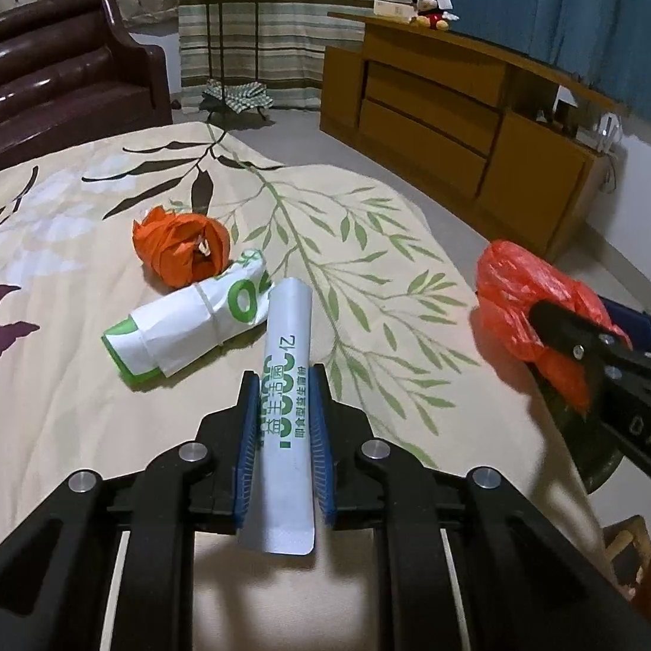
Which way across the photo must the green-white wrapper at (163, 336) be dragged so that it reaches the white wrapper at (278, 525)? Pick right or left.
a) left
b) right
b) right
Is the green-white wrapper at (163, 336) narrow enough for fingers limited to a 1.7 cm opening?
a) Yes
b) No
b) No
In this wrist-camera image, is the green-white wrapper at (163, 336) closer to the camera than the white wrapper at (278, 525) or farther from it?
a) closer
b) farther
b) farther
quick one: in the image, would the white wrapper at (278, 525) go down or up to get to the green-white wrapper at (163, 336)?
a) down
b) up
b) up
